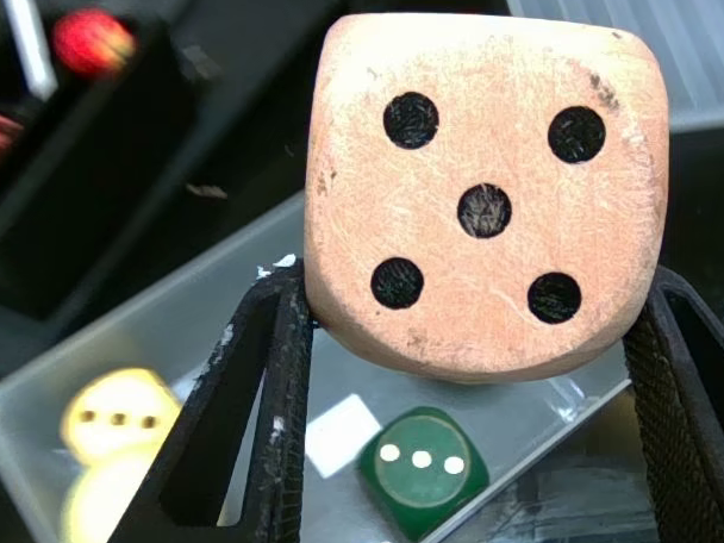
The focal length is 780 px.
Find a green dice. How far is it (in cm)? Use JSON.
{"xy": [422, 472], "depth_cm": 34.7}
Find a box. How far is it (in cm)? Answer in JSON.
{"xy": [195, 323], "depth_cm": 39.6}
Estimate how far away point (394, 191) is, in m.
0.112
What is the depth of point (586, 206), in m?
0.108
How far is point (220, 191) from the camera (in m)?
0.491
